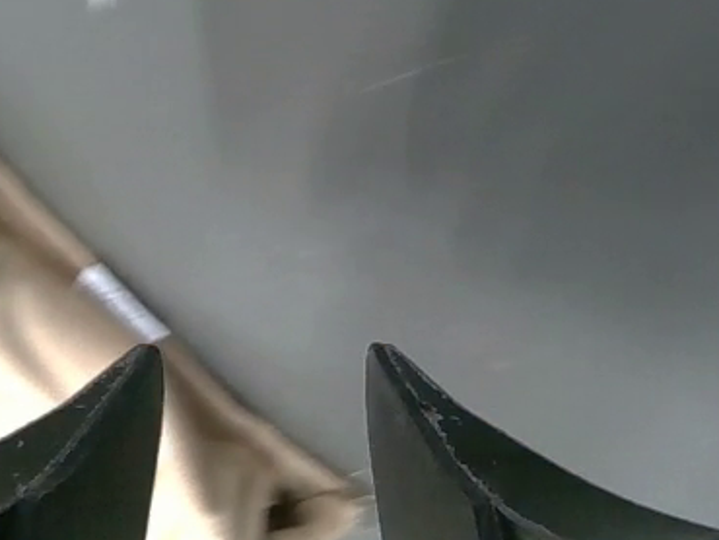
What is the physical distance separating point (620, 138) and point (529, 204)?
2.2 cm

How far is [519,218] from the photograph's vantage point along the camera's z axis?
0.490ft

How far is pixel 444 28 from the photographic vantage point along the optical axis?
0.133 metres

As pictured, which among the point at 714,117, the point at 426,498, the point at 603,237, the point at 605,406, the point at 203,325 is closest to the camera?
the point at 426,498

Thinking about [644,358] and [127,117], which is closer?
[644,358]

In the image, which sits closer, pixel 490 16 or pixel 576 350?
pixel 490 16

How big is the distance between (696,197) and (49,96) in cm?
15.4

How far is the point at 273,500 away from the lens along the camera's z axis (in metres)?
0.244

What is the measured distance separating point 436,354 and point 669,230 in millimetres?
64

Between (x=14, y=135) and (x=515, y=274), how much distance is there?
0.478 ft

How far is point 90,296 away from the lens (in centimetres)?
23.3

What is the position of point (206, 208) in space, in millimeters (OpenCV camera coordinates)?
(-39, -16, 190)

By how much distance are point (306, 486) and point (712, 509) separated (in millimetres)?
120

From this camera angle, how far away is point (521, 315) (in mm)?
164

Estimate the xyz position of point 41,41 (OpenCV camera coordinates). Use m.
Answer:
(-0.079, -0.057, 0.181)

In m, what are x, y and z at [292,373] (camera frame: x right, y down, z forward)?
(-0.019, 0.029, 0.214)

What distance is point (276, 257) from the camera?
0.618ft

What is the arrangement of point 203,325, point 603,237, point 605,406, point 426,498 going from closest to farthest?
point 426,498, point 603,237, point 605,406, point 203,325

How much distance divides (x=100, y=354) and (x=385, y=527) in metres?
0.133

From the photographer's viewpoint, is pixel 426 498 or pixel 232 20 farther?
pixel 232 20

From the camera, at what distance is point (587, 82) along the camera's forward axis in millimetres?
128

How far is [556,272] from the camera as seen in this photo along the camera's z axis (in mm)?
153

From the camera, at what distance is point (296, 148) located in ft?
0.540
